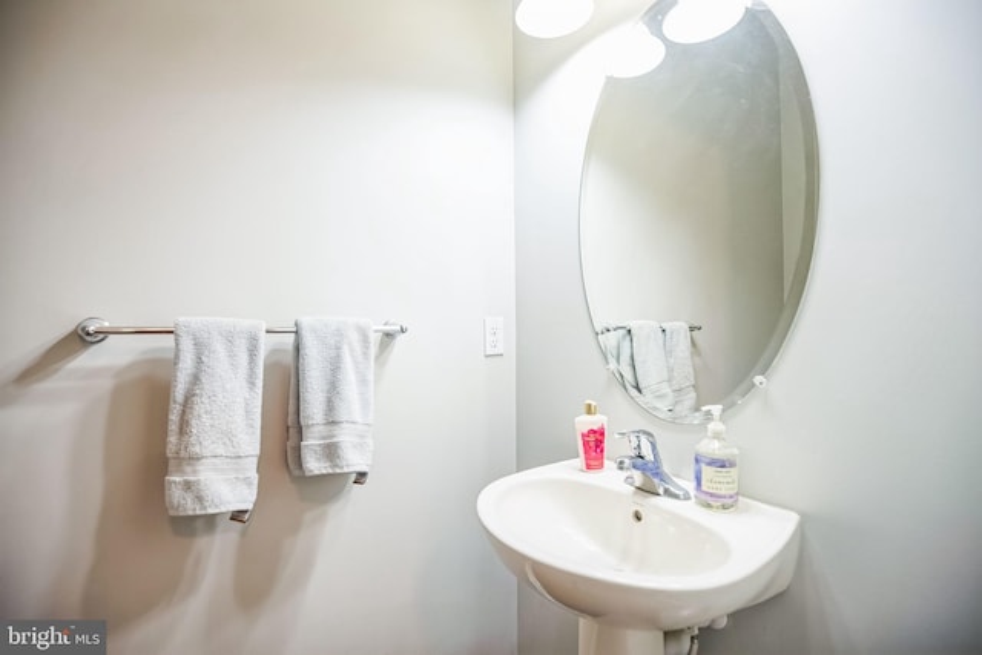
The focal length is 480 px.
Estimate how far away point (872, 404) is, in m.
0.707
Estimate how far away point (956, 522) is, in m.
0.652
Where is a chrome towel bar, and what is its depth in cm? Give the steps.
Pixel: (103, 330)
Endpoints: (75, 330), (407, 330)
Size in the image = 407 - 75 = 332 px
True size ~ 57.6 cm
Distance from the camera = focal length * true size / size in the image = 480 * 57.6 / 332 = 83.3 cm
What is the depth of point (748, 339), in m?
0.845
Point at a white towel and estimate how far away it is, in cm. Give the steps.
Pixel: (214, 416)
Endpoints: (207, 513), (221, 319)
Size in the image = sqrt((221 - 207)**2 + (513 - 319)**2) = 195 px
True size ~ 34.3 cm
Distance from the camera = focal length * true size / size in the image = 480 * 34.3 / 195 = 84.4 cm
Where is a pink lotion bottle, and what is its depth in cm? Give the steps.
Pixel: (591, 437)
Endpoints: (589, 401), (591, 471)
Size in the image = sqrt((591 - 589)**2 + (471 - 401)**2) = 70 px
True size ~ 14.7 cm
Distance from the camera = focal length * true size / size in the image = 480 * 14.7 / 70 = 100.8 cm
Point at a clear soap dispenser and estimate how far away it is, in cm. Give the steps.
Pixel: (717, 467)
Endpoints: (714, 405), (718, 510)
Size in the image = sqrt((718 - 714)**2 + (510 - 405)**2) = 105 px
True size ~ 17.2 cm
Distance from the camera = focal length * true size / size in the image = 480 * 17.2 / 105 = 78.6 cm
